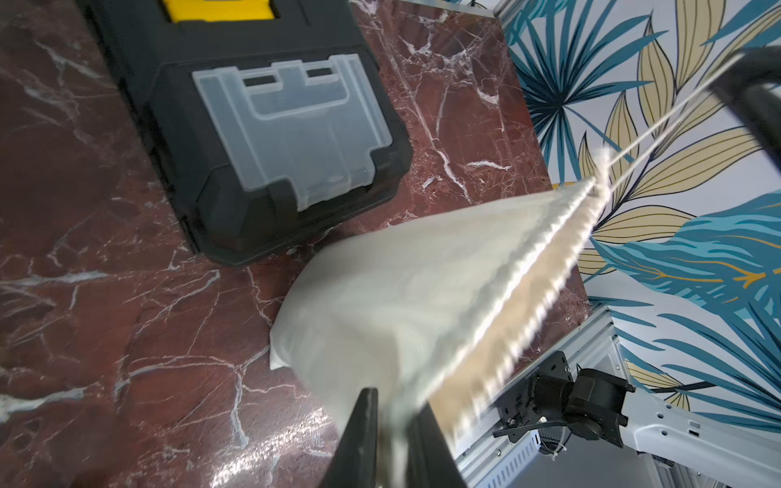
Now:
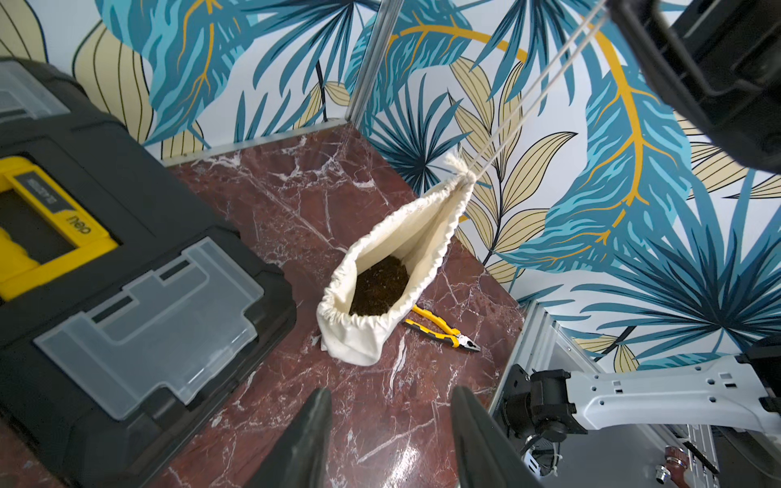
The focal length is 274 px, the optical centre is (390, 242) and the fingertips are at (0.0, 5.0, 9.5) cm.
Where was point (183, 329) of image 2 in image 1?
[314, 136]
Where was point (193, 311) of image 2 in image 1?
[327, 124]
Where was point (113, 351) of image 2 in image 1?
[254, 123]
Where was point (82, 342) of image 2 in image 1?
[231, 99]
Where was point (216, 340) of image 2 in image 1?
[339, 165]
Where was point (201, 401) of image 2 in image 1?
[306, 217]
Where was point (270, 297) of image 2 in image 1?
[397, 150]
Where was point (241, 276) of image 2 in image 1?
[376, 114]
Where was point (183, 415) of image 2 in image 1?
[292, 219]
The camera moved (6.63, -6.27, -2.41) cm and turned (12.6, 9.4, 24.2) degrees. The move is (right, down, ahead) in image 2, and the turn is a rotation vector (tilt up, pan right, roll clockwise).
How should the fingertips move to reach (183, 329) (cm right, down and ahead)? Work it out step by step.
Match in image 1: (314, 136)
Lens distortion: small, but non-square pixels can throw off triangulation
Depth ≈ 23.1 cm
Right of the camera ≈ -17.5 cm
Down from the camera ≈ 6.9 cm
Offset = (right, down, depth) − fingertips = (-17.5, 6.9, 23.1) − (0.0, 5.0, 9.5) = (-17.5, 1.9, 13.6) cm
Is that point where the fingertips would close? no
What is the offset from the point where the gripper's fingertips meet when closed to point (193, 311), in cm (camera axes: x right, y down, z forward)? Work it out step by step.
Match in image 1: (327, 124)
Lens distortion: small, but non-square pixels can throw off triangulation
Depth ≈ 24.1 cm
Right of the camera ≈ -17.4 cm
Down from the camera ≈ 5.7 cm
Offset = (right, down, depth) − fingertips = (-17.4, 5.7, 24.1) − (0.0, 5.0, 9.5) = (-17.4, 0.7, 14.6) cm
Is that point where the fingertips would close? no
